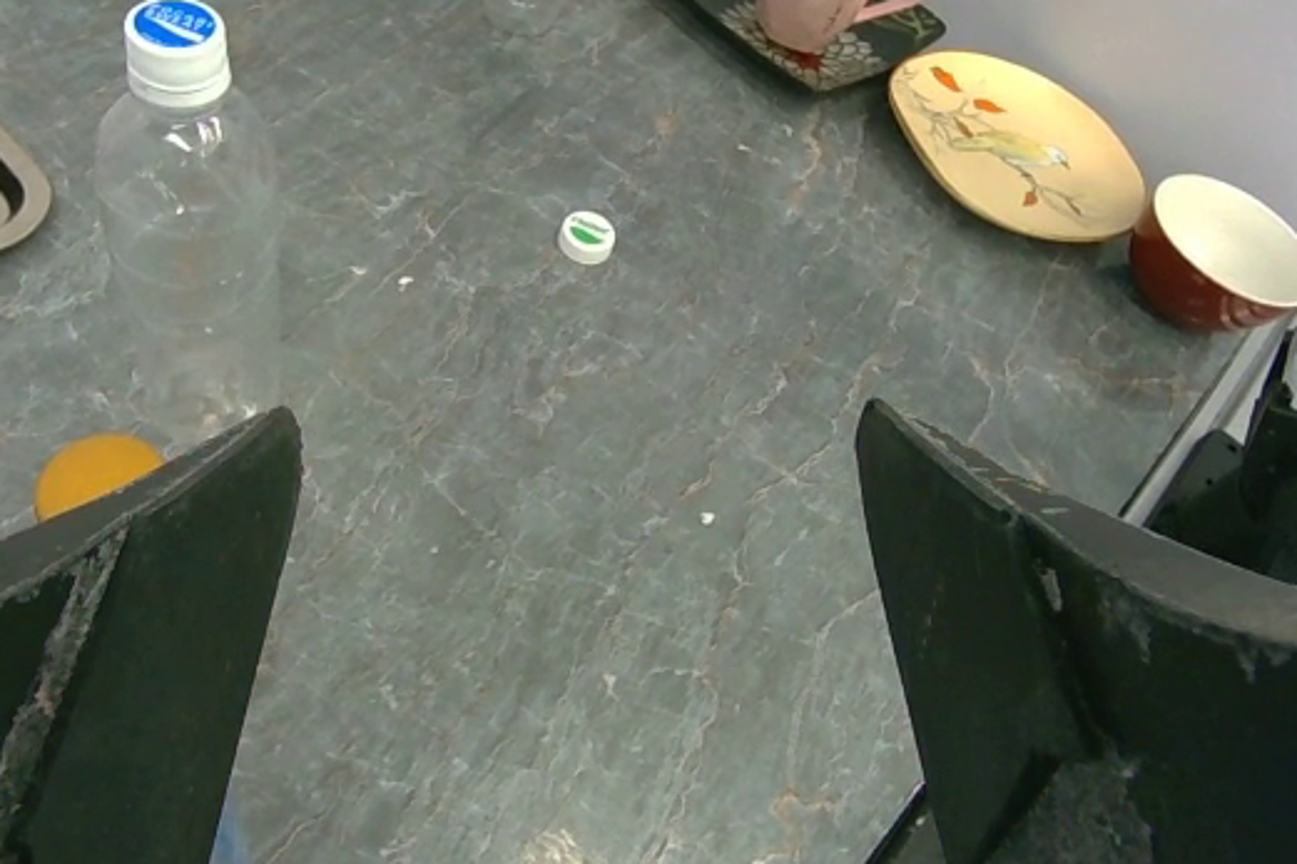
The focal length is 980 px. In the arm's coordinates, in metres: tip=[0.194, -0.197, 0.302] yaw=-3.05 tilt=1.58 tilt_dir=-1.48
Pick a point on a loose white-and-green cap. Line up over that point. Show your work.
Loose white-and-green cap: pixel (586, 235)
Going straight down, the gripper lands at: (407, 844)
Error right in the picture ≈ 0.065 m
Error up in the picture ≈ 0.319 m
Picture right, in the arm's axes = (cos(yaw), sin(yaw)) = (cos(-3.05), sin(-3.05)) = (-0.996, -0.091)
Picture up, in the arm's axes = (-sin(yaw), cos(yaw)) = (0.091, -0.996)
Move = error right × picture right + error up × picture up = 0.065 × (-0.996, -0.091) + 0.319 × (0.091, -0.996) = (-0.036, -0.324) m
New position = tip + move = (0.194, -0.197) + (-0.036, -0.324) = (0.158, -0.521) m
Distance to move = √((-0.036)² + (-0.324)²) = 0.326 m
Lined up before moving (within 0.02 m)? 0.326 ≥ 0.02, so no
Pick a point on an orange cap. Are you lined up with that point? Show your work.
Orange cap: pixel (95, 469)
Going straight down, the gripper lands at: (407, 844)
Error right in the picture ≈ -0.117 m
Error up in the picture ≈ 0.077 m
Picture right, in the arm's axes = (cos(yaw), sin(yaw)) = (cos(-3.05), sin(-3.05)) = (-0.996, -0.091)
Picture up, in the arm's axes = (-sin(yaw), cos(yaw)) = (0.091, -0.996)
Move = error right × picture right + error up × picture up = -0.117 × (-0.996, -0.091) + 0.077 × (0.091, -0.996) = (0.124, -0.066) m
New position = tip + move = (0.194, -0.197) + (0.124, -0.066) = (0.318, -0.263) m
Distance to move = √(0.124² + (-0.066)²) = 0.140 m
Lined up (within 0.02 m)? 0.140 ≥ 0.02, so no
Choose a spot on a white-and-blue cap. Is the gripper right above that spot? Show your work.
White-and-blue cap: pixel (177, 31)
Going straight down, the gripper lands at: (407, 844)
Error right in the picture ≈ -0.111 m
Error up in the picture ≈ 0.179 m
Picture right, in the arm's axes = (cos(yaw), sin(yaw)) = (cos(-3.05), sin(-3.05)) = (-0.996, -0.091)
Picture up, in the arm's axes = (-sin(yaw), cos(yaw)) = (0.091, -0.996)
Move = error right × picture right + error up × picture up = -0.111 × (-0.996, -0.091) + 0.179 × (0.091, -0.996) = (0.127, -0.168) m
New position = tip + move = (0.194, -0.197) + (0.127, -0.168) = (0.321, -0.365) m
Distance to move = √(0.127² + (-0.168)²) = 0.211 m
Lined up (within 0.02 m)? 0.211 ≥ 0.02, so no
